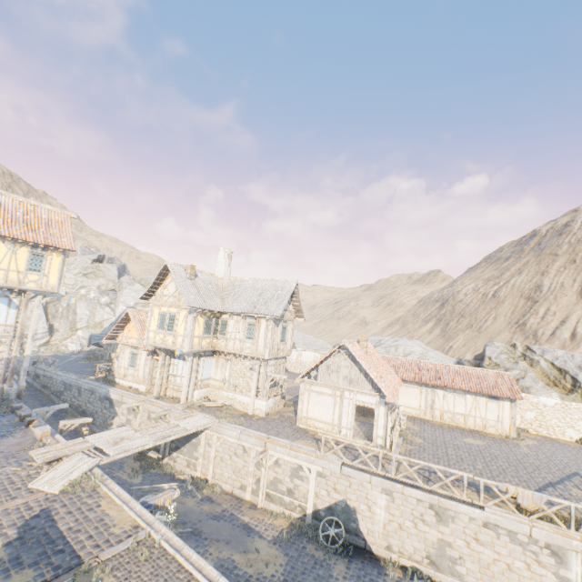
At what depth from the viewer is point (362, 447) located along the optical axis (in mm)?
16938

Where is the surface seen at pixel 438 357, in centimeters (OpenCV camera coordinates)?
(2071, 937, 4078)

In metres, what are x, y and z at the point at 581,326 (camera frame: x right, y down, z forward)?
(43.78, 5.41, 43.84)

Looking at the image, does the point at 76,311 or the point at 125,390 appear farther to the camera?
the point at 76,311

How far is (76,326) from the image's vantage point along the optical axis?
47188 mm

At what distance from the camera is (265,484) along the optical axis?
52.1 feet

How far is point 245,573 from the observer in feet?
37.9

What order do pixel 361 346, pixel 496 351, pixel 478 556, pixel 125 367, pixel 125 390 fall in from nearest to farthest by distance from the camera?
pixel 478 556 → pixel 361 346 → pixel 125 390 → pixel 125 367 → pixel 496 351

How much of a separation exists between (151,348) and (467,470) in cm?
2235

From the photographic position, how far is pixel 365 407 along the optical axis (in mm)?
23141

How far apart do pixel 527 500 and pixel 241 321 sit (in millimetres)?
17710

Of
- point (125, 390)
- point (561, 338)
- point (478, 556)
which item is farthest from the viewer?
point (561, 338)

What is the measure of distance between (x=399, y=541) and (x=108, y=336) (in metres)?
24.3

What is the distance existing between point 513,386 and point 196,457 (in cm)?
2394

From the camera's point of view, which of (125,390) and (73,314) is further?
(73,314)

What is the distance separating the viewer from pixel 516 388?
2253 cm

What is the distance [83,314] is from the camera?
48188 mm

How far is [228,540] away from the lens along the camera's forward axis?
1315 centimetres

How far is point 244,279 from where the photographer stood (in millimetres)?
24609

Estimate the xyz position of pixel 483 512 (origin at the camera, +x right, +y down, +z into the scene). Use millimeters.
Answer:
(7859, 9048, 11891)

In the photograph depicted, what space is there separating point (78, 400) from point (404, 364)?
1104 inches

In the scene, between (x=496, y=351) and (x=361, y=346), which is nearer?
(x=361, y=346)

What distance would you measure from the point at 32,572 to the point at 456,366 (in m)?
28.8
